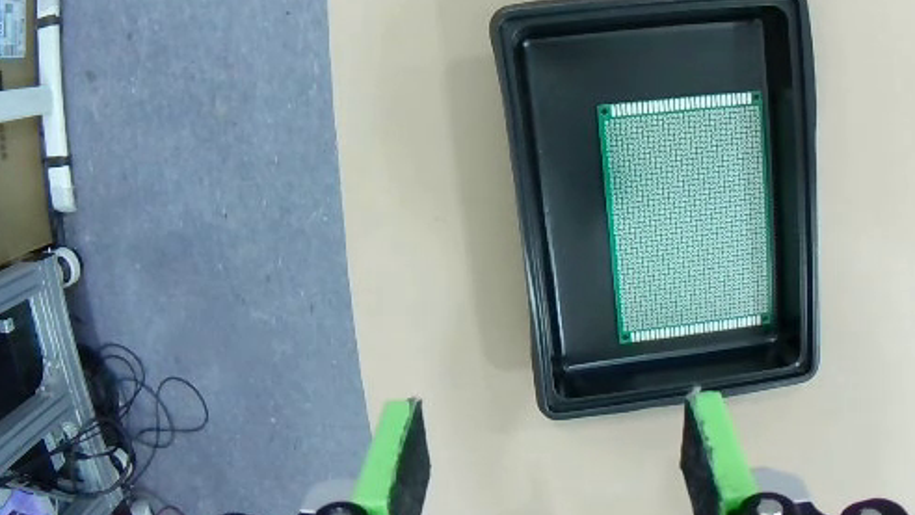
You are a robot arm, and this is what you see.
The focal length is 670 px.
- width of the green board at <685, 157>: 8.0 centimetres
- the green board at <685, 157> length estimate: 11.9 centimetres
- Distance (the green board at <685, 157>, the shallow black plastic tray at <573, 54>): 7.1 centimetres
